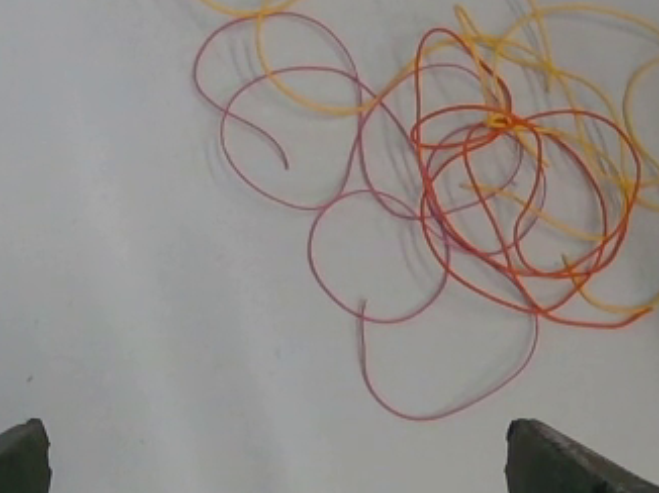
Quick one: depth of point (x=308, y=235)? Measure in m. 0.383m
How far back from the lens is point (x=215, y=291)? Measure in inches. 14.3in
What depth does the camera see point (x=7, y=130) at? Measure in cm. 36.4cm
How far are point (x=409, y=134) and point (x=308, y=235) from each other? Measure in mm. 78mm
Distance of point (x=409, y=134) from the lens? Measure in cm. 41.3cm
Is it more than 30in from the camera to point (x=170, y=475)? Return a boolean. false
